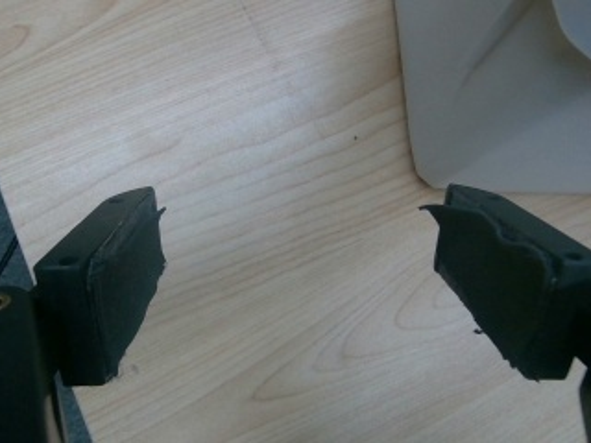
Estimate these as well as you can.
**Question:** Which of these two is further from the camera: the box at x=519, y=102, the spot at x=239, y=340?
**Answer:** the spot at x=239, y=340

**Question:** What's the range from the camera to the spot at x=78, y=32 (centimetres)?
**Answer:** 21.5 cm

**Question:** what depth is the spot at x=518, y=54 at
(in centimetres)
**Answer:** 13.0 cm

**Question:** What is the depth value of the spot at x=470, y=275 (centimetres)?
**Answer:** 9.7 cm

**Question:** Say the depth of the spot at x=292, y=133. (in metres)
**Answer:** 0.218 m

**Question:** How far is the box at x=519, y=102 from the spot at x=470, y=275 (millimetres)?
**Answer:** 72 mm

